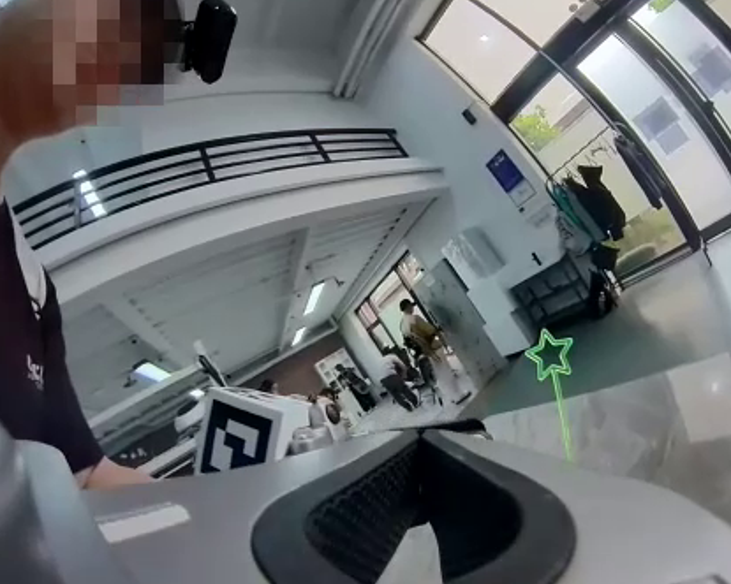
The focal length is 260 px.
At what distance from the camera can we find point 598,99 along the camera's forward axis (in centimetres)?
170.7

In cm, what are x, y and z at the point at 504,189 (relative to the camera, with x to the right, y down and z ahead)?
(157.8, -123.4, 272.0)

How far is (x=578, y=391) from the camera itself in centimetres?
134.3

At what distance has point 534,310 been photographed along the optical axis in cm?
279.0

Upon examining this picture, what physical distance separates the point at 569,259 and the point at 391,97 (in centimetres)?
336.0

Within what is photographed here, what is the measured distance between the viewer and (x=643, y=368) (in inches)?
39.42

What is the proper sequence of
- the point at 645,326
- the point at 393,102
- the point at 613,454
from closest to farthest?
the point at 613,454 < the point at 645,326 < the point at 393,102

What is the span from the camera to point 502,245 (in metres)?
2.982

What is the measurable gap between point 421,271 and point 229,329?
3.242 metres

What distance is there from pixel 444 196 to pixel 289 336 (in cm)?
398.8

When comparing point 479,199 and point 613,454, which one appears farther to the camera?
point 479,199

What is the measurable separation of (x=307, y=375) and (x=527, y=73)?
6.027m

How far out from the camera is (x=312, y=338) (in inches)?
227.73

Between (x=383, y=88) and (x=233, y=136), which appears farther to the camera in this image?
(x=383, y=88)

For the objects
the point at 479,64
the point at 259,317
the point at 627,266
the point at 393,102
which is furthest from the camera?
the point at 259,317

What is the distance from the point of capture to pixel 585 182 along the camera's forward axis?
6.247ft

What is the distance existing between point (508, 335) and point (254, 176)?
3117mm

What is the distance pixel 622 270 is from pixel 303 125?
14.127 feet

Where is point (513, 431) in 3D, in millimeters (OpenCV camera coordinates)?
(270, 268, 413)

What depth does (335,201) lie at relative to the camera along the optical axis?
2497 mm

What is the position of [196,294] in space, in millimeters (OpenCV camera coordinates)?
(-1914, 18, 2874)

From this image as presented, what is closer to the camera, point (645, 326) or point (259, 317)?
point (645, 326)

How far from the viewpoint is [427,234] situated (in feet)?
12.932
